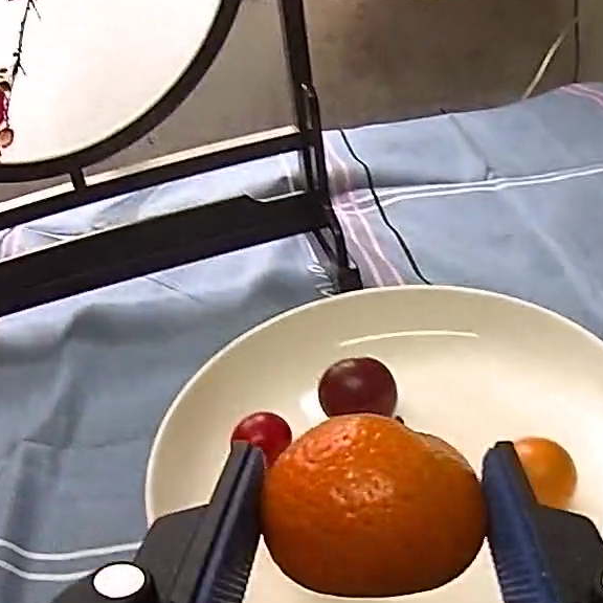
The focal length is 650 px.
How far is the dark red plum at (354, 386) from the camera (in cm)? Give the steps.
Actual size ≈ 4.1 cm
Edge pixels: (317, 386), (396, 386)
Size in pixels = 396 − 317 = 79 px
Depth = focal length × actual size ÷ size in pixels = 650 × 4.1 ÷ 79 = 33.7 cm
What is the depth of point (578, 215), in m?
0.528
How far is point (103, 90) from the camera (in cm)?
39.1
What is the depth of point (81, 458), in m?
0.350
